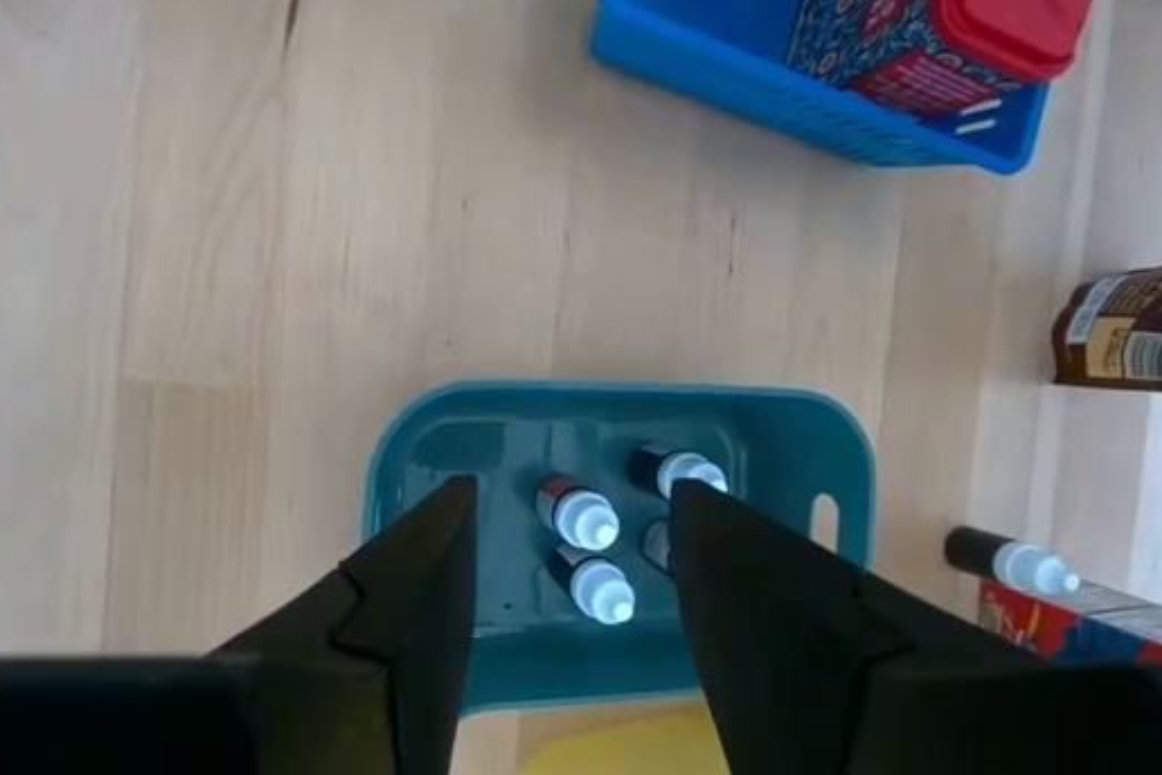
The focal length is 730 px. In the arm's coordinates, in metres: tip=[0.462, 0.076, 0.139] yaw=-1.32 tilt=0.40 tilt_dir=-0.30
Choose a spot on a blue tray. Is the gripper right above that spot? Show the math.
Blue tray: at (498, 431)
Spot straight below the gripper: (453, 430)
Gap right in the image ≈ 0.016 m
Gap up in the image ≈ -0.001 m
Image right, in the arm's axes = (cos(yaw), sin(yaw)) = (cos(-1.32), sin(-1.32)) = (0.248, -0.969)
Image up, in the arm's axes = (-sin(yaw), cos(yaw)) = (0.969, 0.248)
Move = gap right · image right + gap up · image up = 0.016 · (0.248, -0.969) + (-0.001) · (0.969, 0.248) = (0.003, -0.016) m
Target = tip + move = (0.462, 0.076) + (0.003, -0.016) = (0.465, 0.060) m
Distance to move = √(0.003² + (-0.016)²) = 0.016 m
Lined up (within 0.02 m)? 0.016 < 0.02, so yes
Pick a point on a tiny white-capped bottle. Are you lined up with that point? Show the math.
Tiny white-capped bottle: at (577, 514)
Spot straight below the gripper: (453, 430)
Gap right in the image ≈ 0.034 m
Gap up in the image ≈ -0.023 m
Image right, in the arm's axes = (cos(yaw), sin(yaw)) = (cos(-1.32), sin(-1.32)) = (0.248, -0.969)
Image up, in the arm's axes = (-sin(yaw), cos(yaw)) = (0.969, 0.248)
Move = gap right · image right + gap up · image up = 0.034 · (0.248, -0.969) + (-0.023) · (0.969, 0.248) = (-0.014, -0.039) m
Target = tip + move = (0.462, 0.076) + (-0.014, -0.039) = (0.448, 0.037) m
Distance to move = √((-0.014)² + (-0.039)²) = 0.041 m
Lined up (within 0.02 m)? 0.041 ≥ 0.02, so no
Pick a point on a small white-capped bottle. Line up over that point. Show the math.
Small white-capped bottle: at (667, 460)
Spot straight below the gripper: (453, 430)
Gap right in the image ≈ 0.066 m
Gap up in the image ≈ -0.009 m
Image right, in the arm's axes = (cos(yaw), sin(yaw)) = (cos(-1.32), sin(-1.32)) = (0.248, -0.969)
Image up, in the arm's axes = (-sin(yaw), cos(yaw)) = (0.969, 0.248)
Move = gap right · image right + gap up · image up = 0.066 · (0.248, -0.969) + (-0.009) · (0.969, 0.248) = (0.008, -0.066) m
Target = tip + move = (0.462, 0.076) + (0.008, -0.066) = (0.470, 0.010) m
Distance to move = √(0.008² + (-0.066)²) = 0.066 m
Lined up already (within 0.02 m)? 0.066 ≥ 0.02, so no
